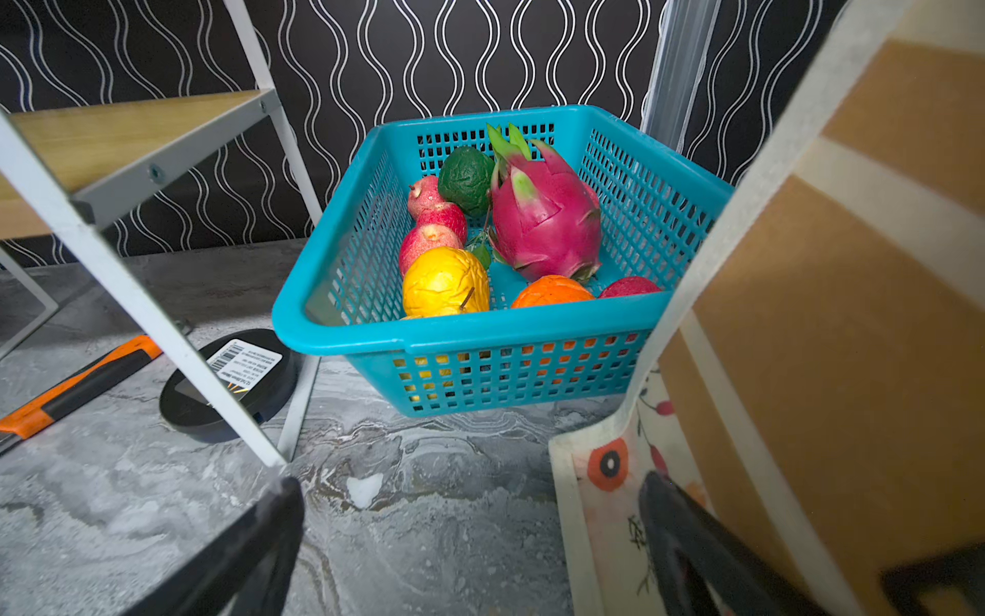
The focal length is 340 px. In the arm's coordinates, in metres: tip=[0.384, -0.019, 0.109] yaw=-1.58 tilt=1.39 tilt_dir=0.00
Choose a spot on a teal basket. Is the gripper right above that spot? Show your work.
Teal basket: pixel (542, 362)
Where the gripper would land: (483, 610)
Gap right in the picture ≈ 0.035 m
Gap up in the picture ≈ 0.079 m
Picture right, in the arm's axes = (cos(yaw), sin(yaw)) = (cos(-1.58), sin(-1.58)) = (-0.009, -1.000)
Picture up, in the arm's axes = (-sin(yaw), cos(yaw)) = (1.000, -0.009)
Move = gap right × picture right + gap up × picture up = 0.035 × (-0.009, -1.000) + 0.079 × (1.000, -0.009) = (0.079, -0.036) m
New position = tip + move = (0.384, -0.019) + (0.079, -0.036) = (0.463, -0.055) m
Distance to move = √(0.079² + (-0.036)²) = 0.087 m
Lined up (within 0.02 m)? 0.087 ≥ 0.02, so no
